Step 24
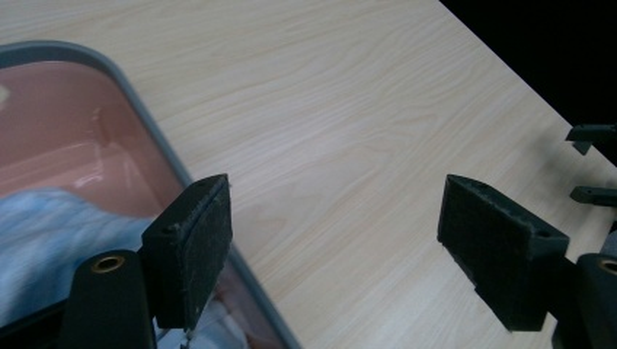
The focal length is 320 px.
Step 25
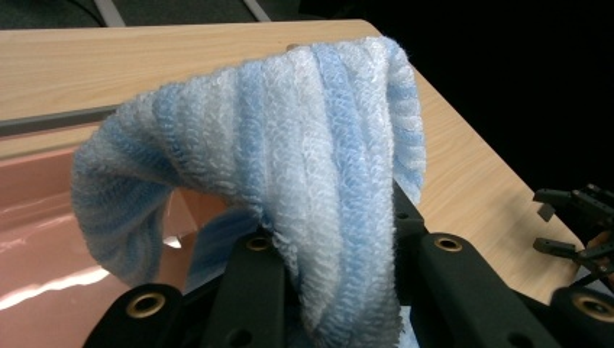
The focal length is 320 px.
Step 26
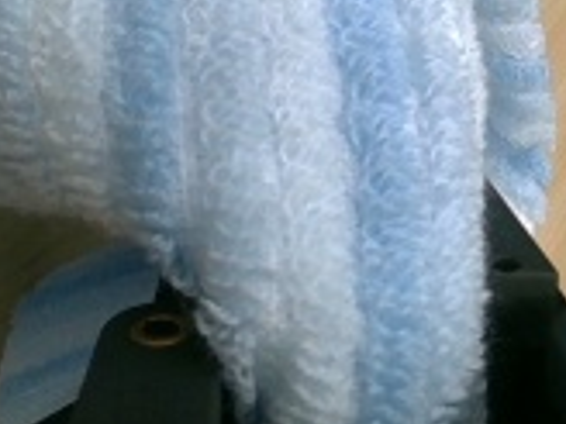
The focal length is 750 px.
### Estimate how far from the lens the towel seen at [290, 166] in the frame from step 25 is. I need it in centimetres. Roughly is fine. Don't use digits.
Seven centimetres

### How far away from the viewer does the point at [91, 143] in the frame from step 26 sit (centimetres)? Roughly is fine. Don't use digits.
Seven centimetres

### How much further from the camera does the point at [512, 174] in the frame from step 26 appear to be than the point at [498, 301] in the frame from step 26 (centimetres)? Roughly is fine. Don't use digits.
Five centimetres

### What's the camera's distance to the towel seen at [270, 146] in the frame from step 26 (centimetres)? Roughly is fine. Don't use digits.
Seven centimetres

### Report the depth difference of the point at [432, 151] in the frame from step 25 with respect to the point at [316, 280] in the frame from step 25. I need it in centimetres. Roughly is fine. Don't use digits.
Forty-four centimetres

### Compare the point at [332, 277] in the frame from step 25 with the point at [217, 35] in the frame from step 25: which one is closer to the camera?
The point at [332, 277] in the frame from step 25

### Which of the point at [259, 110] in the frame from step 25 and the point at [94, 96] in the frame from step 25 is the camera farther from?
The point at [94, 96] in the frame from step 25

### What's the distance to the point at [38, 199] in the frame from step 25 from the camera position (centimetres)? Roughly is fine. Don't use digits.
Twenty-six centimetres

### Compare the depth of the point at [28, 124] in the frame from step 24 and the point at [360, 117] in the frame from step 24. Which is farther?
The point at [360, 117] in the frame from step 24

